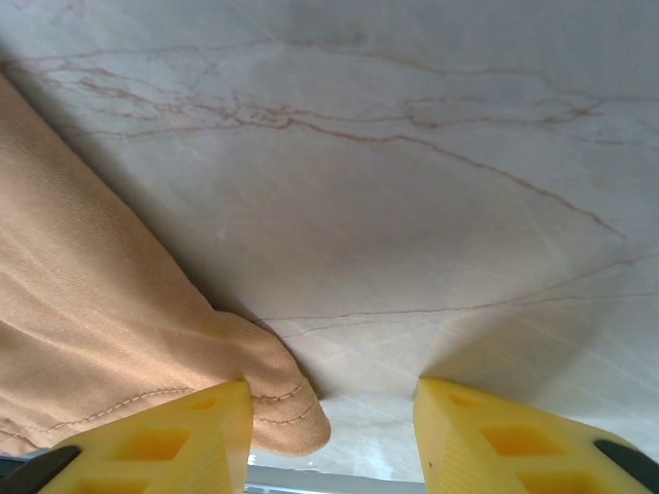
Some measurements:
Input: please estimate depth for point (131,362)
(in centimetres) A rough figure will do. Reply in plain English.
Output: 10 centimetres from the camera.
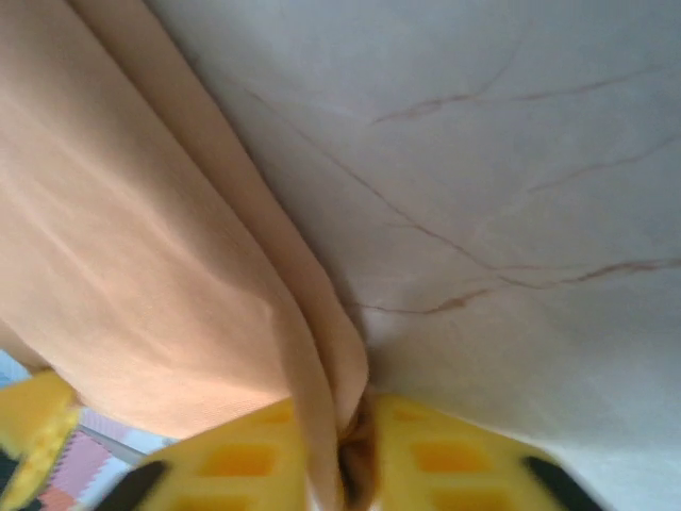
Input: please estimate depth for point (336,226)
(in centimetres) A rough figure will do. Reply in plain English.
Output: 6 centimetres from the camera.
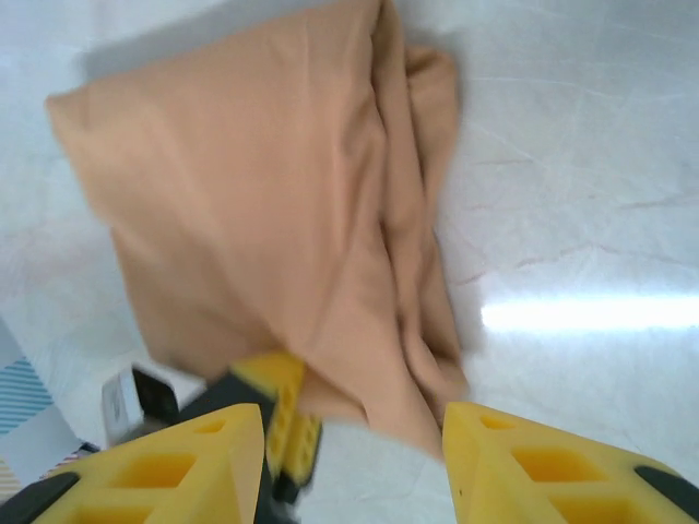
Input: please estimate depth for point (485,280)
(in centimetres) A rough figure will do. Reply in plain English.
Output: 18 centimetres from the camera.
